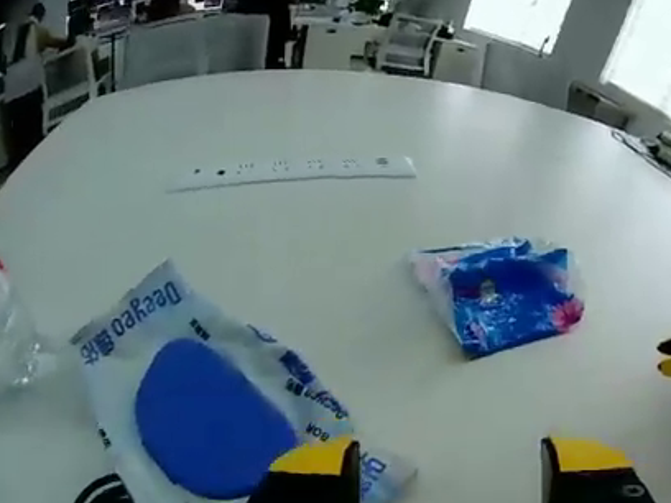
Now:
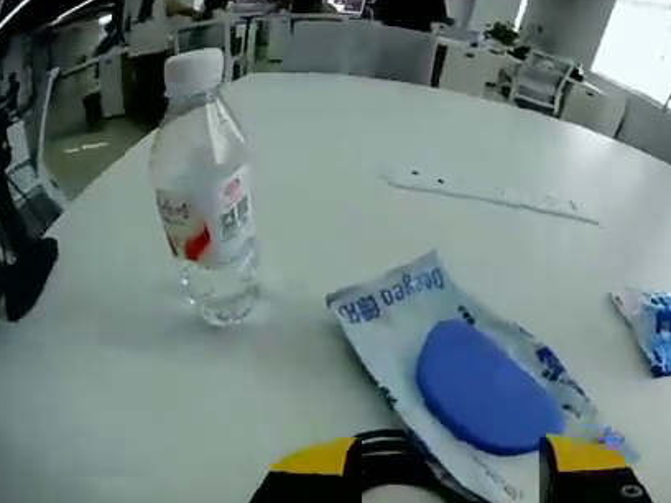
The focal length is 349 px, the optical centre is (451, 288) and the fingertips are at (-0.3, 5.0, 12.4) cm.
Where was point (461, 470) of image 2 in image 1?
out of view
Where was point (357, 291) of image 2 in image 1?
[93, 327]
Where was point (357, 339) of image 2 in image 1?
[93, 380]
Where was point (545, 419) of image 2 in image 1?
[276, 451]
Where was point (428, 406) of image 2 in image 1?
[145, 448]
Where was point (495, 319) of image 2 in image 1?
[232, 328]
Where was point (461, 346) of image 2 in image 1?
[186, 369]
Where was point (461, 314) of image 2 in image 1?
[194, 330]
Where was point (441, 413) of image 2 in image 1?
[155, 456]
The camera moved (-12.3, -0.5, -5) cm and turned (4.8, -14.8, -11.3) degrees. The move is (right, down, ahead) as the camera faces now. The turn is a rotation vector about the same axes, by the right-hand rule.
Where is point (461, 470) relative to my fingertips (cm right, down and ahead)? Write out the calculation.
Same point in image 1: out of view, so can't triangulate
Depth ≈ 15.9 cm
Right of the camera ≈ 0.5 cm
Down from the camera ≈ 9.2 cm
Offset = (right, down, depth) - fingertips = (0.5, 9.2, 15.9) - (-0.3, 5.0, 12.4) = (0.8, 4.2, 3.5) cm
Between the fingers? no
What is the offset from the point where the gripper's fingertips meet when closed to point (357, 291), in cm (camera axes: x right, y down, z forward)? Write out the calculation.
Same point in image 1: (93, 327)
Lens distortion: too large to triangulate
Depth ≈ 22.9 cm
Right of the camera = (x - centre x) · depth / focal length = (357 - 451) · 22.9 / 349 = -6.2 cm
Down from the camera = (y - centre y) · depth / focal length = (291 - 288) · 22.9 / 349 = 0.2 cm
Offset = (right, down, depth) - fingertips = (-6.2, 0.2, 22.9) - (-0.3, 5.0, 12.4) = (-5.9, -4.8, 10.5) cm
Between the fingers? no
